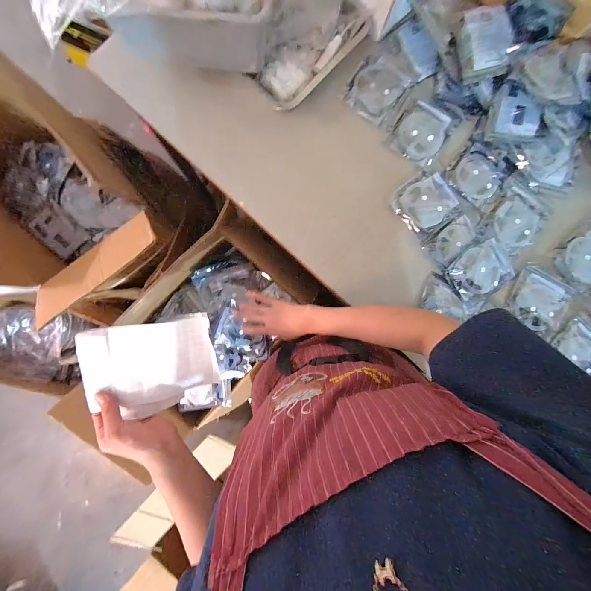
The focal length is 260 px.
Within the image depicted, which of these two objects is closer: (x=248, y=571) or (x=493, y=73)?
(x=248, y=571)

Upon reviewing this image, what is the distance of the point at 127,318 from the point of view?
1.795 feet

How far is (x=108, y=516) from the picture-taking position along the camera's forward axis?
4.264 feet

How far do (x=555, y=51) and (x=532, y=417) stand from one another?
0.732m

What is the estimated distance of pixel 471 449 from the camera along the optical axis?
0.181 m

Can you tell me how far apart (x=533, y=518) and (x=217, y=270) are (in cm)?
67.4

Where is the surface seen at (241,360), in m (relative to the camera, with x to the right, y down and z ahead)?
(-0.148, 0.179, 0.711)

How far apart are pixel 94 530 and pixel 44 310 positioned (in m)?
1.489

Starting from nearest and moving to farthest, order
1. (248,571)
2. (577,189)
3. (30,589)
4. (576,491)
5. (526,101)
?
(576,491) < (248,571) < (526,101) < (577,189) < (30,589)

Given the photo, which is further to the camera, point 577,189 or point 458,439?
point 577,189

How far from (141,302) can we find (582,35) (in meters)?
1.062

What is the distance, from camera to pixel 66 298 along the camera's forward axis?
21.05 inches

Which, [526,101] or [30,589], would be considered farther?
[30,589]

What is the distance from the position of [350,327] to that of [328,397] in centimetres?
23.0

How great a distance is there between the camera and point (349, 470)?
0.663 feet

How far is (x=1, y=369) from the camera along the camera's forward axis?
35.88 inches

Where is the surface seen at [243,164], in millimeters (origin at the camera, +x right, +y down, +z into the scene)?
(-133, -333, 655)

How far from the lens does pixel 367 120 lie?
1.860 ft

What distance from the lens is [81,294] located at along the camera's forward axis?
53.1cm

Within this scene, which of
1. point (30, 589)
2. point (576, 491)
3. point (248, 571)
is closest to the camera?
point (576, 491)

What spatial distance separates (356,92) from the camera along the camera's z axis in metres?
0.570

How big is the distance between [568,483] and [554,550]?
0.037 meters

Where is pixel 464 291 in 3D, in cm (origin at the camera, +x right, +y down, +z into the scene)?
(36.0, -0.9, 54.6)
